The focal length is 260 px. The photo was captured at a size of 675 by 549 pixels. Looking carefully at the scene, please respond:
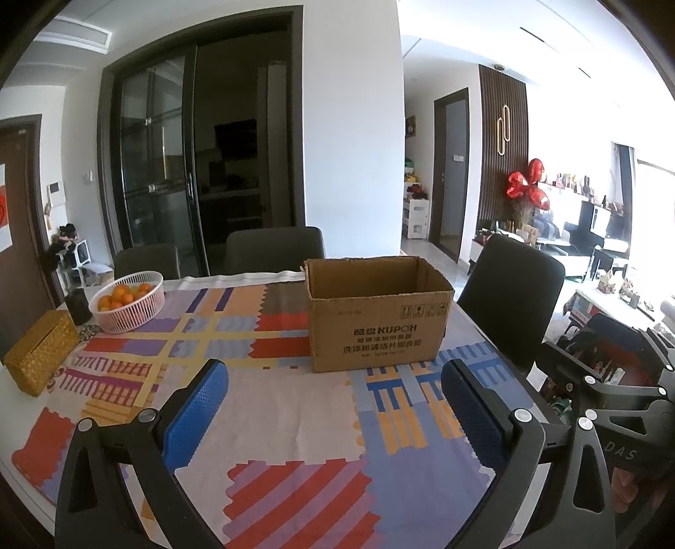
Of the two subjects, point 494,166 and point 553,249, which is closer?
point 494,166

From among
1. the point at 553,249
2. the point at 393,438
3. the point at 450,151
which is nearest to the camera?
the point at 393,438

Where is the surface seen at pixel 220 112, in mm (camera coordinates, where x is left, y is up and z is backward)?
(802, 1236, -1397)

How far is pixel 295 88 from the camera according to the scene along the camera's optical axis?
112.9cm

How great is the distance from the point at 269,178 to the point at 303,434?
1.590 metres

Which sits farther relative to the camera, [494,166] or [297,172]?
[494,166]

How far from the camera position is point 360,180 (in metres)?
1.411

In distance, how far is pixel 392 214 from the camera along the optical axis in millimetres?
1523

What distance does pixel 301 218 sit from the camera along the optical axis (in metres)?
1.486

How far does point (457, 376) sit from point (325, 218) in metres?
1.473

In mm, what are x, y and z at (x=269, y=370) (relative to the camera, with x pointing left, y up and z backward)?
(114, -146, -432)

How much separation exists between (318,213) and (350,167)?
0.329 metres

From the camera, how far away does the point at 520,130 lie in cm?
182.1

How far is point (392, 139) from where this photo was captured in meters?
1.312

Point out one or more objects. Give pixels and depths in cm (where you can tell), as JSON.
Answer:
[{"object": "small dark container", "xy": [78, 306]}, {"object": "table", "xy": [295, 422], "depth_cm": 33.5}]

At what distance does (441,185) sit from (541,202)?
1.626m

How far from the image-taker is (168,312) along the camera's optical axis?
597 millimetres

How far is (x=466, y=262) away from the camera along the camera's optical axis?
2618 millimetres
